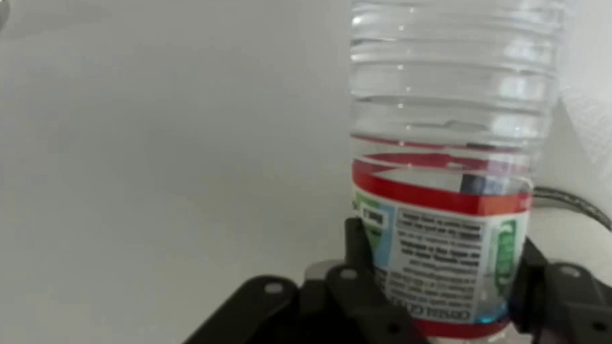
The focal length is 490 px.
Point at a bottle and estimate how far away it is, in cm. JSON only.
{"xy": [460, 16], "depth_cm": 12.3}
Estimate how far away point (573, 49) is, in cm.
23.9
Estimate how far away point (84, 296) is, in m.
0.328
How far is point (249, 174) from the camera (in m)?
0.277
